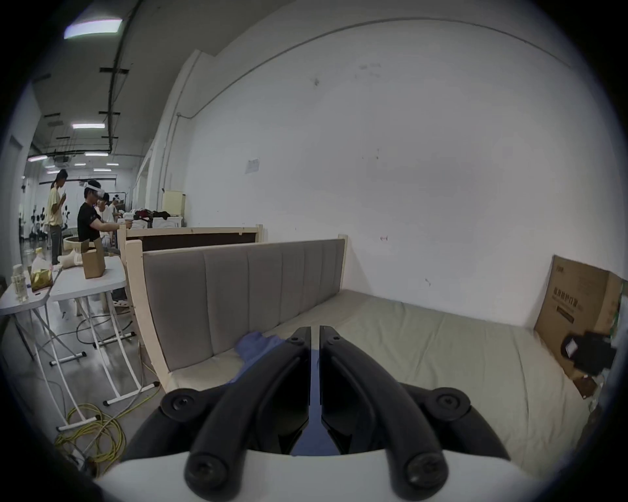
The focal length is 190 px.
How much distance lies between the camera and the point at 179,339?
395 millimetres

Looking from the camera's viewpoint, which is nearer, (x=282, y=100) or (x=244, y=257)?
(x=244, y=257)

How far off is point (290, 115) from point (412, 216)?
1435 mm

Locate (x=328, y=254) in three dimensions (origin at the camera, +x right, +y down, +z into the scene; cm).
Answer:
(8.1, 1.6, 105.6)

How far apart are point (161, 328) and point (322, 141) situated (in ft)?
5.031

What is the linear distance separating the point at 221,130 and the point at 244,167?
41.95 inches

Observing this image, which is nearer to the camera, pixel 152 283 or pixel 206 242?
pixel 152 283

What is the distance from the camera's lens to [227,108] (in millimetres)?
2077

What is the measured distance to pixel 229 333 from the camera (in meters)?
0.552

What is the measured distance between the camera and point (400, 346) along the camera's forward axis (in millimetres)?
636

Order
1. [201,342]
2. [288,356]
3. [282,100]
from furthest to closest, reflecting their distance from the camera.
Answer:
[282,100], [201,342], [288,356]

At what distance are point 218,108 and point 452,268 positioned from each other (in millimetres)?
3759

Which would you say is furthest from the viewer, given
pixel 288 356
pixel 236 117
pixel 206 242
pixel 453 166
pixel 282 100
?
pixel 236 117

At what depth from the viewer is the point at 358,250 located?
1266 millimetres

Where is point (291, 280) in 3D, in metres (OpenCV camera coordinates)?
(-0.099, 0.124, 0.798)

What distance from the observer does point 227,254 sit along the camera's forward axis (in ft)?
1.729

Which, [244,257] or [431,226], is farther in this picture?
[431,226]

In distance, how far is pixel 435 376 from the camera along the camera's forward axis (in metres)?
0.446

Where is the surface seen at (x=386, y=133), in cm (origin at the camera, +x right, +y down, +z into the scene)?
(49.7, -81.8, 105.8)

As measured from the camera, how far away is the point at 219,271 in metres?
0.504

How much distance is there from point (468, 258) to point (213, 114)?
3.903m

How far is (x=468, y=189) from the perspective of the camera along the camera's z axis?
0.828 m

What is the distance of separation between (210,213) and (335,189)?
1.925m
